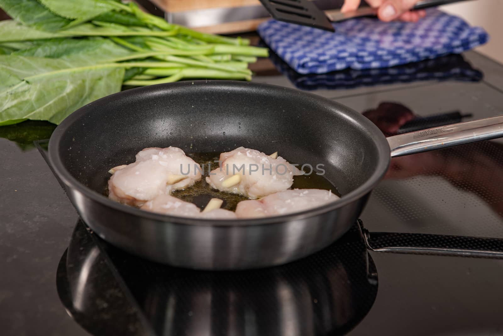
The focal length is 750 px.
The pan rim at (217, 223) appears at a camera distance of 52cm.
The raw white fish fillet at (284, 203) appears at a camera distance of 61cm.
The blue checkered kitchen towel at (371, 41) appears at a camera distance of 96cm.
